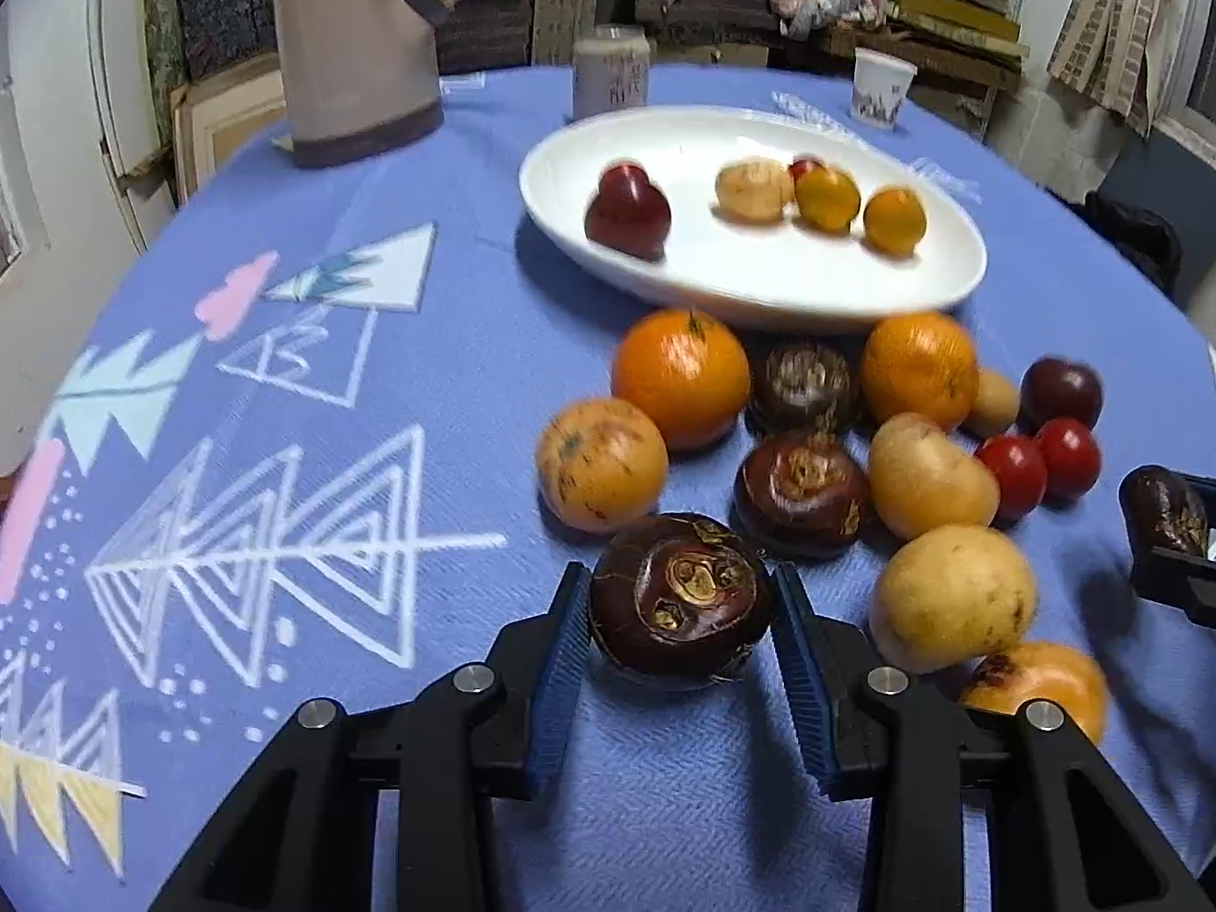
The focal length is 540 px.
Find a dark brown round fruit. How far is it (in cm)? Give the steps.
Location: (682, 597)
Edge pixels: (604, 552), (751, 649)
Span in pixels = sqrt((751 - 604)**2 + (649 - 552)**2) = 176 px
Actual span ~ 3.7 cm
Depth = focal length * actual span / span in pixels = 540 * 3.7 / 176 = 11.4 cm
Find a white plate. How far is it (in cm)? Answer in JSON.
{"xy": [785, 275], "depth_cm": 25.2}
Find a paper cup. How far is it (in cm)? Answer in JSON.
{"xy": [882, 77], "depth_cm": 46.0}
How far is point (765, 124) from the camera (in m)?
0.348
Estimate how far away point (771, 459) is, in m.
0.159
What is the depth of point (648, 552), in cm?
11.0
